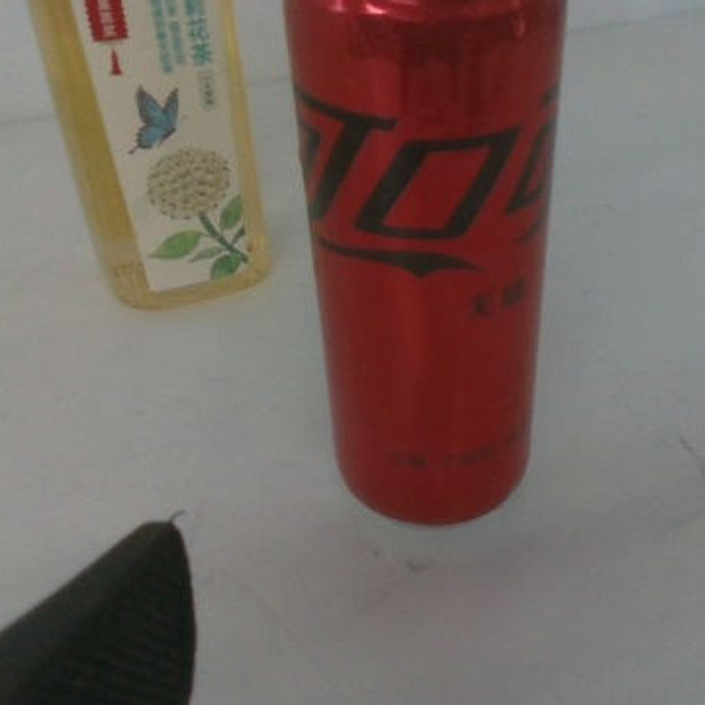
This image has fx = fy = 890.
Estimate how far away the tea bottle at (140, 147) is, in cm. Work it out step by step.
Physical size ≈ 5.9 cm
Endpoints: (70, 158), (249, 132)
Size in pixels = sqrt((249 - 70)^2 + (158 - 132)^2) = 181 px
Distance = focal length * physical size / size in pixels = 890 * 5.9 / 181 = 29.0 cm
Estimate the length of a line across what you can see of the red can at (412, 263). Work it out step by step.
Physical size ≈ 5.3 cm
Endpoints: (314, 263), (543, 263)
Size in pixels = 543 - 314 = 229 px
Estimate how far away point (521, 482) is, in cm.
25.7
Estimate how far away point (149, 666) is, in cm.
10.4
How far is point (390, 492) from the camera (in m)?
0.232
